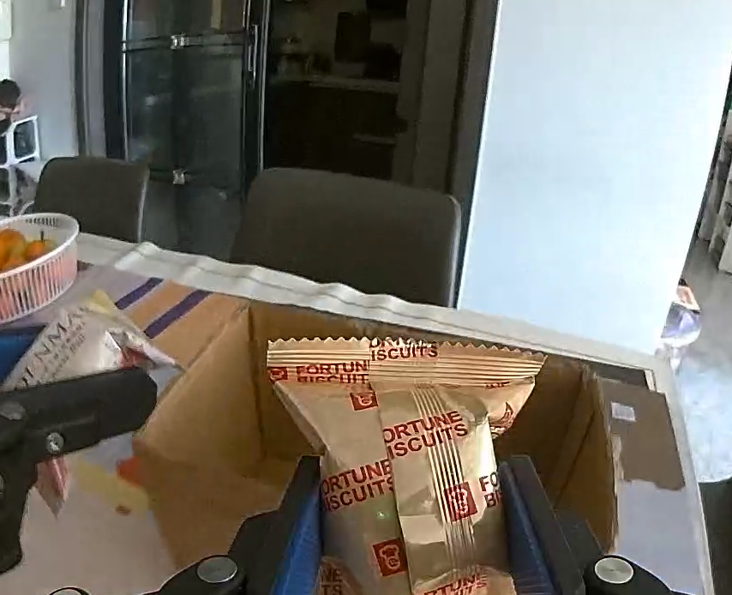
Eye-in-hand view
- What's the extra depth of the point at [60, 366] beyond the point at [67, 383]? Say it as you would aloud.
- Two centimetres.
- How far into the scene is the point at [660, 456], counting from the camera? Say it as you would aloud.
- Forty-four centimetres.
- depth of the point at [146, 312]
Say it as you would aloud.
- Sixty-three centimetres.
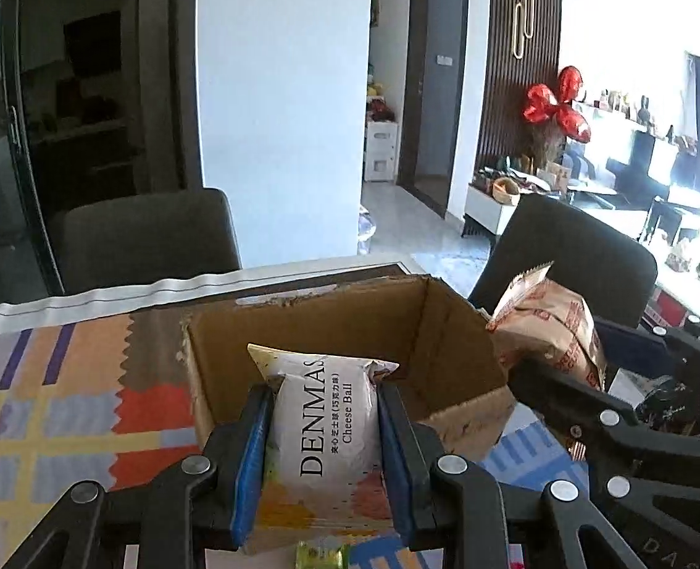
- How far into the scene is the point at [223, 242], counting from the camera? Say it as you would aloud.
- Seventy-one centimetres.
- depth of the point at [487, 5]
Say it as you would aloud.
- One hundred eighty-four centimetres.
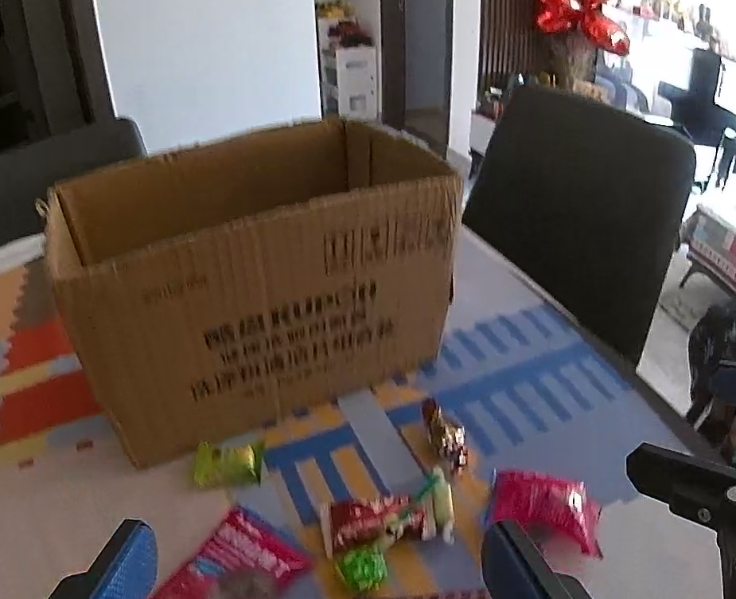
- How far into the scene is the point at [605, 417], counting from the camera? Say it as you would aloud.
- Thirty-two centimetres.
- depth of the point at [262, 338]
Say it as you would aloud.
- Twenty-seven centimetres.
